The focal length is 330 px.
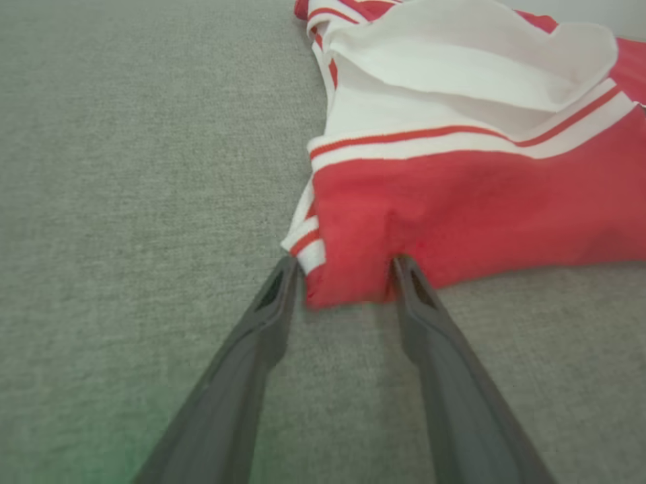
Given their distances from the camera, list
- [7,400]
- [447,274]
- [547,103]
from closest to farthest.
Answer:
[7,400] → [447,274] → [547,103]

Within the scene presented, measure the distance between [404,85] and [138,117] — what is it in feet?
0.36

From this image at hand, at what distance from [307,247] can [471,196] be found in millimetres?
62

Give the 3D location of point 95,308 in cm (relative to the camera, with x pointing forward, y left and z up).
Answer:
(9.2, 6.4, -1.9)

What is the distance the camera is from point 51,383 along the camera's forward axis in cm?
8.1

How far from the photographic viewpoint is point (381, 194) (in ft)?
0.36

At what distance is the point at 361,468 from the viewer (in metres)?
0.08

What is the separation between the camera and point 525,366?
0.10m

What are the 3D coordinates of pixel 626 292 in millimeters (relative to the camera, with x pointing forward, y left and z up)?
(115, -117, -19)

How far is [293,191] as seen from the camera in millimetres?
122

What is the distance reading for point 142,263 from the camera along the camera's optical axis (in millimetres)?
100

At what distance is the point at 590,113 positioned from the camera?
129mm

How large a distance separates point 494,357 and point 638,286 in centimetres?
7.6

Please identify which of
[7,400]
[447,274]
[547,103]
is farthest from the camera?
[547,103]

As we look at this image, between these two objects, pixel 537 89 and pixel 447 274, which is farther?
pixel 537 89

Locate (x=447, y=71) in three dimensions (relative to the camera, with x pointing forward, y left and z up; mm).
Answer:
(143, -55, 76)

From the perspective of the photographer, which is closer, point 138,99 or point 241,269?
point 241,269

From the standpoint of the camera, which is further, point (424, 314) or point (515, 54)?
point (515, 54)

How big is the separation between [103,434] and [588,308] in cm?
15.5

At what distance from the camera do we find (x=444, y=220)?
4.47 inches

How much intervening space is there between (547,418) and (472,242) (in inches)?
2.33

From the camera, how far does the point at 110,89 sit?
0.480ft

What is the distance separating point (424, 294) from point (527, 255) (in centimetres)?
5.1
